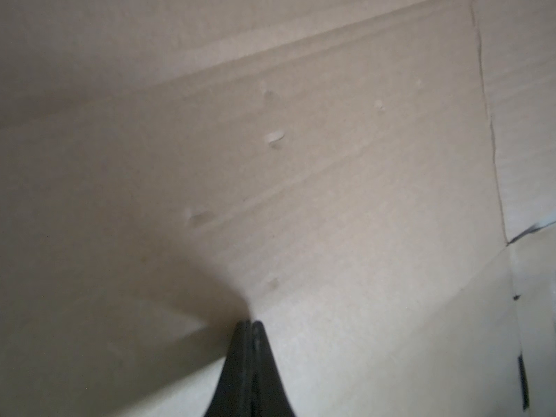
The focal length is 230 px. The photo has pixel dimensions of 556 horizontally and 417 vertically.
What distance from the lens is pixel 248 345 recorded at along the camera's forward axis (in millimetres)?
78

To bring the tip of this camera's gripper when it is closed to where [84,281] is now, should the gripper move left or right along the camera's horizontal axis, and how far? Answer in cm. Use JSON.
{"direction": "left", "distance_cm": 5.0}

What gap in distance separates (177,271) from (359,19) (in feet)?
0.43

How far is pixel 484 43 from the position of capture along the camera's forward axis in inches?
6.24

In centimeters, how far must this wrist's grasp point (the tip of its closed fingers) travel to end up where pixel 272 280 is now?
2.3

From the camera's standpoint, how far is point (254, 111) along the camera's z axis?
3.52 inches

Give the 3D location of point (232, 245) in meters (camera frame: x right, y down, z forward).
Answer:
(-0.019, 0.013, 0.091)

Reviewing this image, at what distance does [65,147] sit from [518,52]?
265mm

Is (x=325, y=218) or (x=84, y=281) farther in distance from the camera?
(x=325, y=218)

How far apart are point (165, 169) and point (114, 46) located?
0.04m

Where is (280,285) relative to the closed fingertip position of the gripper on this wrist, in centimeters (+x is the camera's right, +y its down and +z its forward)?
(1.4, -1.7, 0.9)

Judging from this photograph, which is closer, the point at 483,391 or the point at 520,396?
the point at 483,391

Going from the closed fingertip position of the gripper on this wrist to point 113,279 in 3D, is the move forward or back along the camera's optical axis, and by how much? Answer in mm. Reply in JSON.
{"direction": "back", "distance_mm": 22}

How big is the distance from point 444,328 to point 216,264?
16.3cm

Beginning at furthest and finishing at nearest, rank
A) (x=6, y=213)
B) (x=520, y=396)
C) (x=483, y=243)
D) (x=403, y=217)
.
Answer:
1. (x=520, y=396)
2. (x=483, y=243)
3. (x=403, y=217)
4. (x=6, y=213)

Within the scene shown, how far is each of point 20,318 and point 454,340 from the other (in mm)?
233

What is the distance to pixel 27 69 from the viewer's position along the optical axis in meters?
0.06

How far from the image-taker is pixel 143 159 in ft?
0.24

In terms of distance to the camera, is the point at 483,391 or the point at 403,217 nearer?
the point at 403,217

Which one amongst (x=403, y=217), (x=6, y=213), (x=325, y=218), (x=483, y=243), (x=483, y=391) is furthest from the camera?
(x=483, y=391)

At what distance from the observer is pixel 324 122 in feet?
0.35

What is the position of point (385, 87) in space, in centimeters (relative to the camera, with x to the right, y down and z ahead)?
(5.3, -5.6, 12.2)

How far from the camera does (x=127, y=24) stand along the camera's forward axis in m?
0.07

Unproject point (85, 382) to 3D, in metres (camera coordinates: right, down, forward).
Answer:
(-0.065, 0.055, 0.072)

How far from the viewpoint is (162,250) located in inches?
3.12

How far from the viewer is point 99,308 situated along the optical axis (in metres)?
0.07

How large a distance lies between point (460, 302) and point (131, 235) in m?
0.20
